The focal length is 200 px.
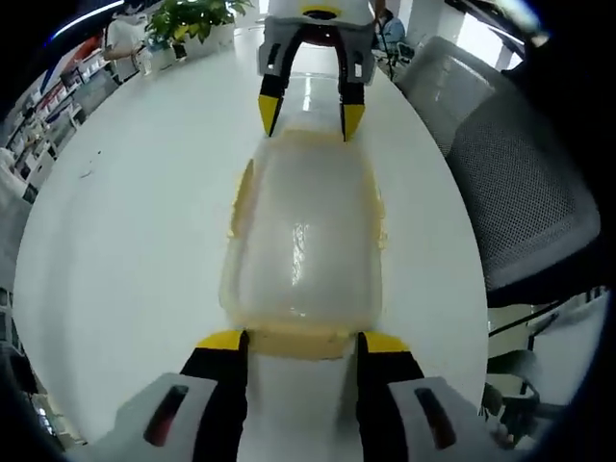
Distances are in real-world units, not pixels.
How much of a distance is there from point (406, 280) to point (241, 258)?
130mm

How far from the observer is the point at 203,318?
12.9cm

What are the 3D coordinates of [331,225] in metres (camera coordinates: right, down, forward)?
(0.021, -0.010, 0.162)

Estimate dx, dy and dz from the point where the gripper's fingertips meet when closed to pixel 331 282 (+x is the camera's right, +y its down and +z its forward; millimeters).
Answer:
(21, -19, 19)

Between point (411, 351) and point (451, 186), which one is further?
point (451, 186)

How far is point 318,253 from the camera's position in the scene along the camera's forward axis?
0.499 ft

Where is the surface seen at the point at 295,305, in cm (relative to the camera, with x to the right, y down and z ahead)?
(-0.6, 4.6, 13.6)

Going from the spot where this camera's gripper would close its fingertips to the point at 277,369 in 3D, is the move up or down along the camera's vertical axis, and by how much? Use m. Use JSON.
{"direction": "down", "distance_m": 0.038}

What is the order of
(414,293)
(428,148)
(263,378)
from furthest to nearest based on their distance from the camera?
(428,148)
(414,293)
(263,378)

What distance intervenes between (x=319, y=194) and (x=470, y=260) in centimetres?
16.4

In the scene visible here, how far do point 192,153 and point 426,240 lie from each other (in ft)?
0.871

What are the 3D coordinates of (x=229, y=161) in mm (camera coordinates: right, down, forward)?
(-79, -80, 192)

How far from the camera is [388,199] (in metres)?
0.175

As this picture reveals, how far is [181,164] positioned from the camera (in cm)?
19.2

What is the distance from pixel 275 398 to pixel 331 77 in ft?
1.522

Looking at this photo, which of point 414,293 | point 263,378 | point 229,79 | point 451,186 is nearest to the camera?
point 263,378

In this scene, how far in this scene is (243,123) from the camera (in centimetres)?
22.1

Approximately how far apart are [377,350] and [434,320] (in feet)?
0.283

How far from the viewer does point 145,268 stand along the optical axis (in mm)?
141

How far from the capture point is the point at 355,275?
0.477 feet

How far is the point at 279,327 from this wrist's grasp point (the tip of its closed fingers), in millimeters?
18

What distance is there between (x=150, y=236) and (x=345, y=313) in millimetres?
185

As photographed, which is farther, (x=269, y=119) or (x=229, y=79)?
(x=229, y=79)

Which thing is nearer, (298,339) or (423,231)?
(298,339)

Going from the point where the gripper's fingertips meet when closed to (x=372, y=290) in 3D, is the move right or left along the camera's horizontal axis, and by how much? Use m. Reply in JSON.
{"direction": "right", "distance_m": 0.052}

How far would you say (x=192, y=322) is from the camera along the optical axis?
127 mm

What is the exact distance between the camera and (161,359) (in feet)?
0.363
